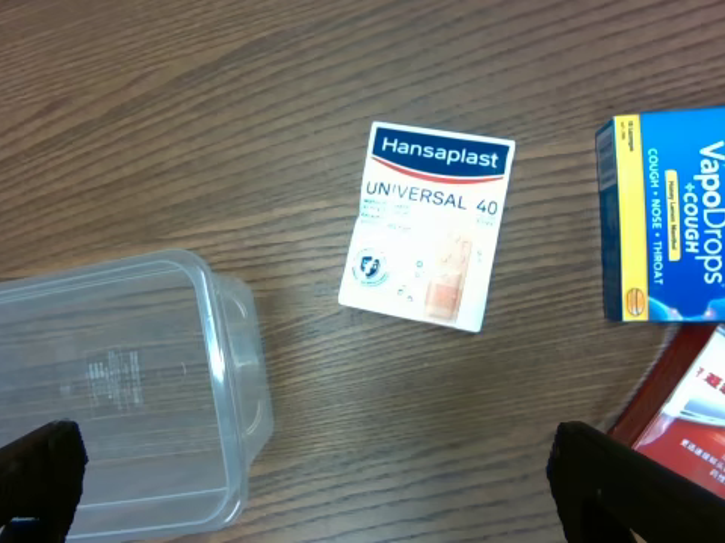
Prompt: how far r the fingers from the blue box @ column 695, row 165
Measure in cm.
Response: 27.0 cm

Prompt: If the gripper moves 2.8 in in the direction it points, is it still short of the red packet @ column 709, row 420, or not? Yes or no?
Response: yes

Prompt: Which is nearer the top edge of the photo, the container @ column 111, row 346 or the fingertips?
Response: the container @ column 111, row 346

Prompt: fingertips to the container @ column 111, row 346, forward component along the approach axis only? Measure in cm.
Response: 21.6 cm

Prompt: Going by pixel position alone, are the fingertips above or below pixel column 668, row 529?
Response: above

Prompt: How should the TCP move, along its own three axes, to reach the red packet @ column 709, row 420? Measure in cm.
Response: 20.1 cm right, 10.0 cm down, 12.1 cm forward

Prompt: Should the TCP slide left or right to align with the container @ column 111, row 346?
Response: left

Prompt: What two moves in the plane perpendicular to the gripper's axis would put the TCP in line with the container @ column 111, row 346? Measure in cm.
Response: 14.0 cm left, 12.0 cm down

